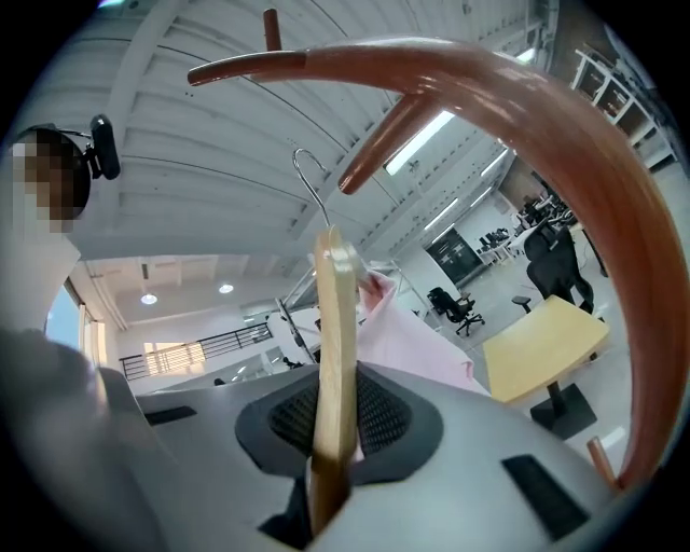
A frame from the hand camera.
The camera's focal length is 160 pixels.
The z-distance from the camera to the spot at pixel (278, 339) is 21.1 feet.
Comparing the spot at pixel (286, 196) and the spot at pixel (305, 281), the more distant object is the spot at pixel (286, 196).
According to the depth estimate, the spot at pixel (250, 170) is 3.9 feet from the camera.
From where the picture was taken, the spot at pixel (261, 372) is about 19.0 feet away.
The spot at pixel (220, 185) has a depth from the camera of 3.7 feet.
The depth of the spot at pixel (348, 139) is 4.7 feet.
